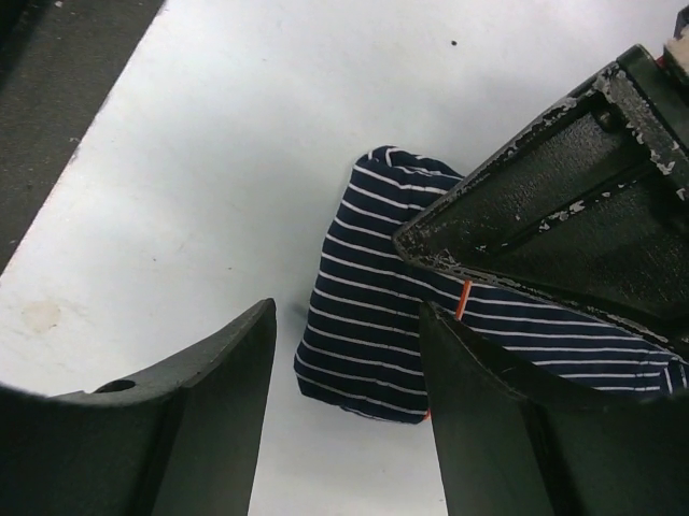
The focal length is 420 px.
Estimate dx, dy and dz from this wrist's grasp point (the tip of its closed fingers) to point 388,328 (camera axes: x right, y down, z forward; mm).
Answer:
(16, 9, 12)

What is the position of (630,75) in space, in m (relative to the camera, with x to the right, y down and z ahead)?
(0.061, -0.040, 0.090)

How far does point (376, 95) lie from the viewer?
5.92 inches

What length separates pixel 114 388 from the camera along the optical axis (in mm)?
73

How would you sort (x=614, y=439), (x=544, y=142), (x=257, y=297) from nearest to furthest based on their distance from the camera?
(x=614, y=439), (x=544, y=142), (x=257, y=297)

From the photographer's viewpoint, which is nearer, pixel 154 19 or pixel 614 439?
pixel 614 439

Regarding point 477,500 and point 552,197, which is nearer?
point 477,500

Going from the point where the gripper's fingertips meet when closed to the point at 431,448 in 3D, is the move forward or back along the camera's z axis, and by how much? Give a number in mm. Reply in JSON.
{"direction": "forward", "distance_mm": 59}

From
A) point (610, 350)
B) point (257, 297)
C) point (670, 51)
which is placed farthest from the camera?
point (610, 350)

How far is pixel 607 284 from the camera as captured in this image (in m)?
0.111

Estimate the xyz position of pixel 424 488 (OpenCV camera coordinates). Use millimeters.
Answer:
(39, 118, 215)

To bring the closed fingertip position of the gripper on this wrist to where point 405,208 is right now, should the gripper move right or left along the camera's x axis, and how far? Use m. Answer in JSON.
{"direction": "right", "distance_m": 0.022}

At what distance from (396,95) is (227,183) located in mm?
68

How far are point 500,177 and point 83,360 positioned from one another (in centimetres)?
15.3

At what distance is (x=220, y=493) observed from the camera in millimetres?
88

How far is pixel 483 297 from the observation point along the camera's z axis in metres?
0.170

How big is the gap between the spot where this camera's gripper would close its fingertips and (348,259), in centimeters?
1.8

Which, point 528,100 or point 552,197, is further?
point 528,100

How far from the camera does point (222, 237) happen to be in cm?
14.9

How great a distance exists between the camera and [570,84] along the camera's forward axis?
0.562ft

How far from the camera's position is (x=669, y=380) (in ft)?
0.683

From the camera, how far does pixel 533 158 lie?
0.115m

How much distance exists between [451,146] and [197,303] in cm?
11.3

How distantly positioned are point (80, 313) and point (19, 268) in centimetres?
2.3

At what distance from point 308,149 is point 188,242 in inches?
2.09

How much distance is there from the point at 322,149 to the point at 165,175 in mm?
54

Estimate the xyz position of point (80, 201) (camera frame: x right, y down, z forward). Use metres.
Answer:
(-0.086, -0.019, 0.133)
